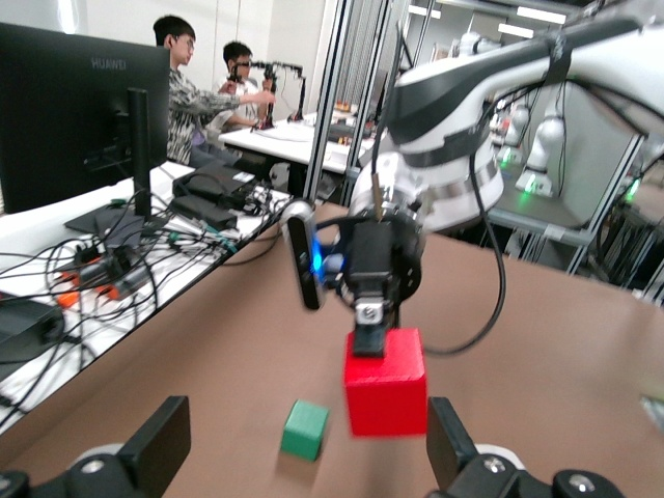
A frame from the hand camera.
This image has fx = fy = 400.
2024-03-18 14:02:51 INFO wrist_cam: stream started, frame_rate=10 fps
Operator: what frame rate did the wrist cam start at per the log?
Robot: The wrist cam stream started at 10 fps.
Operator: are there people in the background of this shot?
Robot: Yes, two people.
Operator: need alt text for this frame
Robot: A robot arm holds a block above a brown table in a lab, seen from another gripper's camera.
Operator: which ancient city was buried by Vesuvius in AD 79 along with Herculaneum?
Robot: Pompeii
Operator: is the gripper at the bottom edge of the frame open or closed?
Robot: It's open, with its two fingers spread wide apart.
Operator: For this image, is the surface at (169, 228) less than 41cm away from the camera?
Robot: No
